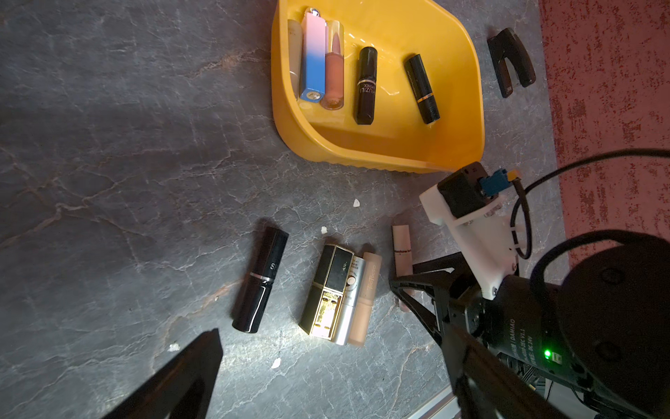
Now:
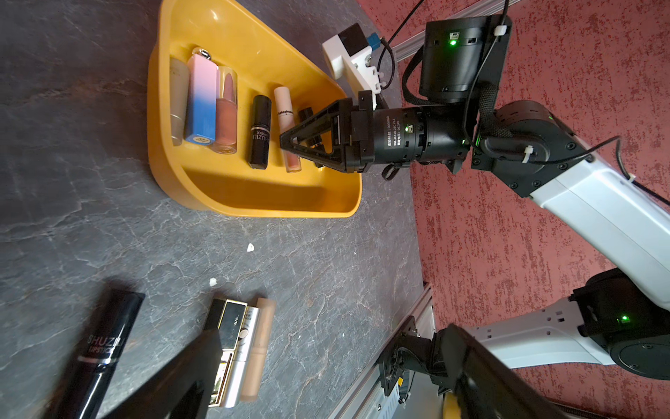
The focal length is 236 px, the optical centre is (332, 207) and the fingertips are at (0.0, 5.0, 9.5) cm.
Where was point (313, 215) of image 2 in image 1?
[423, 165]
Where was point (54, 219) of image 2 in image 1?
[215, 162]
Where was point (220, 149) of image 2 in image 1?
[328, 105]
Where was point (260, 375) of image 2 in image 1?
[366, 326]
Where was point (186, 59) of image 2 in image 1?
[300, 20]
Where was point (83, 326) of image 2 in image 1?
[234, 247]
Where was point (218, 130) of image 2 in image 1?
[327, 84]
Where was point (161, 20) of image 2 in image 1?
out of view
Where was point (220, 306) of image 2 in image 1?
[330, 251]
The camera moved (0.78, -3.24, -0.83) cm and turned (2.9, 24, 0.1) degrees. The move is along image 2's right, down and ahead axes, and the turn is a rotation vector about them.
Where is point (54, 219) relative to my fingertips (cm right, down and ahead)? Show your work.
In image 1: (215, 162)
Lens distortion: small, but non-square pixels can throw off triangulation
Depth by eye ≈ 14.6 cm
Right of the camera = (x - centre x) × depth / focal length = (54 - 332) × 14.6 / 236 = -17.2 cm
Down from the camera = (y - centre y) × depth / focal length = (219 - 207) × 14.6 / 236 = 0.7 cm
Offset = (right, down, depth) - fingertips = (-17.2, 0.7, 14.6) - (0.0, 5.0, 9.5) = (-17.2, -4.3, 5.1) cm
Between the fingers? no
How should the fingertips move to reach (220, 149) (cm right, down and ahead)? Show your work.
In image 1: (328, 105)
Lens distortion: small
With the camera's turn undone = (328, 105) rotated by (-2.9, -24, -0.1) degrees = (223, 110)
Shift in y = 110 - 149 = -39 px
Pixels from centre = 110 - 207 = -97 px
Depth = (focal length × move down - pixels from centre × move ahead) / shift = (236 × (-3.24) - (-97) × (-0.83)) / (-39) = (-764.64 - 80.51) / (-39) = -845.15 / (-39) = 21.7 cm
Right of the camera ≈ -10.4 cm
Down from the camera ≈ -5.0 cm
Offset = (right, down, depth) - fingertips = (-10.4, -5.0, 21.7) - (0.0, 5.0, 9.5) = (-10.4, -10.0, 12.2) cm
Between the fingers? no
